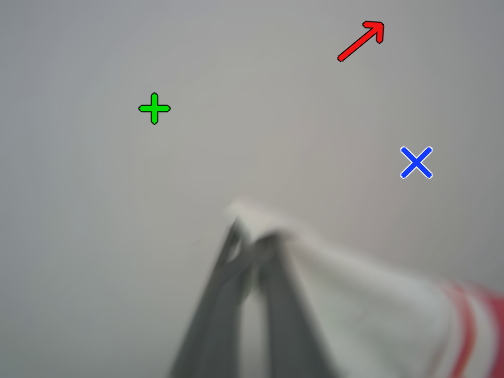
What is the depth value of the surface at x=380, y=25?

The camera sees the surface at x=380, y=25 at a depth of 37.2 cm.

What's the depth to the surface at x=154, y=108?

The camera is separated from the surface at x=154, y=108 by 35.5 cm.

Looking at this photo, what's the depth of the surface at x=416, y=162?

The camera is separated from the surface at x=416, y=162 by 40.2 cm.

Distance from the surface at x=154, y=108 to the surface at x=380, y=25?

A string stretched from the surface at x=380, y=25 to the surface at x=154, y=108 would measure 35.4 cm.

